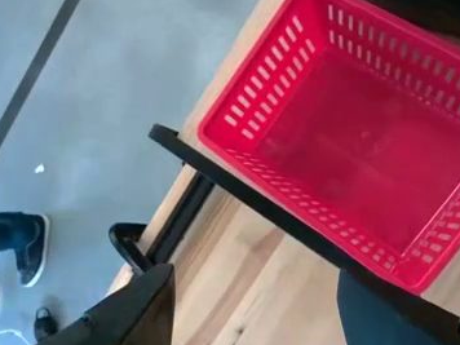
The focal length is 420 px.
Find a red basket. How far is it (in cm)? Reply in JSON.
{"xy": [380, 129], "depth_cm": 26.9}
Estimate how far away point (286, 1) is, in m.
0.244
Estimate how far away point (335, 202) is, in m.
0.276
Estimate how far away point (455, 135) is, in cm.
25.3
